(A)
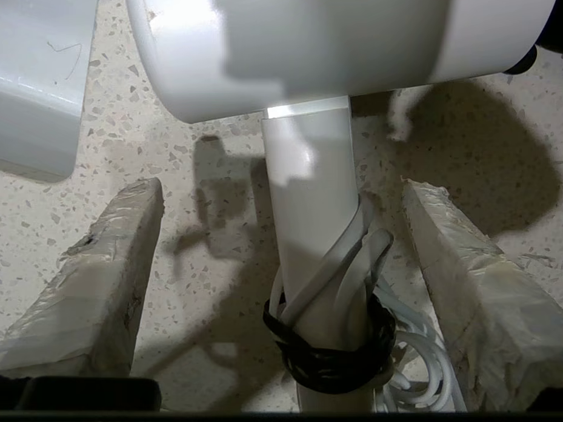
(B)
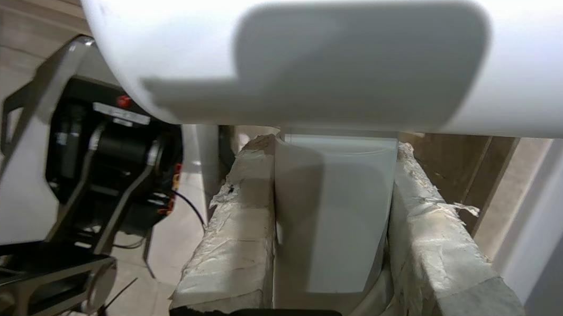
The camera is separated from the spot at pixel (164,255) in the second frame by 0.889 m.
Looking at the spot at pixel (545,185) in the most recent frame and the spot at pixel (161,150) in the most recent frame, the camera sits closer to the spot at pixel (545,185) in the most recent frame.
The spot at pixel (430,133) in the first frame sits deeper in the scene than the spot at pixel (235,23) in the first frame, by 0.082 m.
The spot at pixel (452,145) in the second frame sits 0.620 m from the camera.
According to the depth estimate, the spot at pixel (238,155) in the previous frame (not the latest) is 0.181 m from the camera.
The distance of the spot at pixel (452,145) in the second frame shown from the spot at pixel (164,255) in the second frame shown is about 0.736 m.
